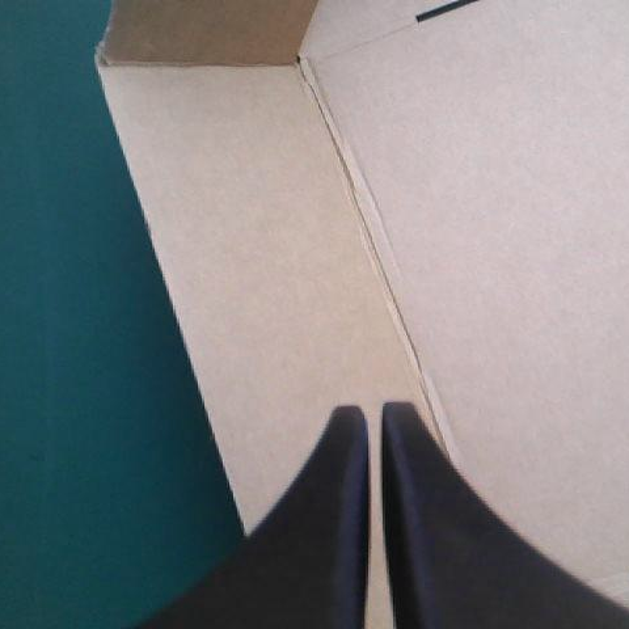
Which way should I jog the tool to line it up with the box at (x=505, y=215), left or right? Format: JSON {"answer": "right"}
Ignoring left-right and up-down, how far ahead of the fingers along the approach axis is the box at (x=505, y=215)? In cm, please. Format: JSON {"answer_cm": 19.2}
